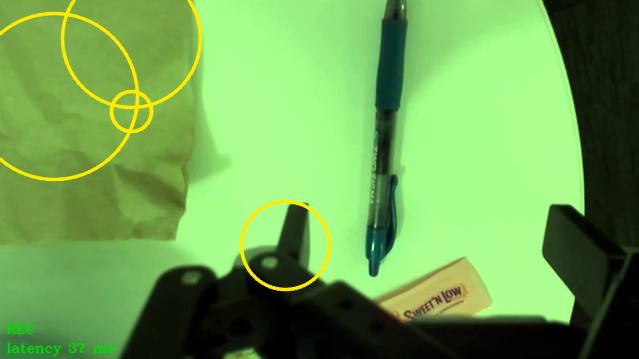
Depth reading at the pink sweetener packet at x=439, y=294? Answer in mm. 232
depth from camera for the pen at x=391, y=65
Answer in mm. 184
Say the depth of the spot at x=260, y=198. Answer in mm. 217
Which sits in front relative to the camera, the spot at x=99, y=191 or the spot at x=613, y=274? spot at x=613, y=274
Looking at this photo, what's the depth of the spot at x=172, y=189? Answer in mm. 200
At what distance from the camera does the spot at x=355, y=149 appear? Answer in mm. 208
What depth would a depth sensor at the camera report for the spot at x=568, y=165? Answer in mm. 209
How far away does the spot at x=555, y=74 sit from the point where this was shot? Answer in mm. 194
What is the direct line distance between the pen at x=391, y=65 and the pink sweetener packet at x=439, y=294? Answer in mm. 125
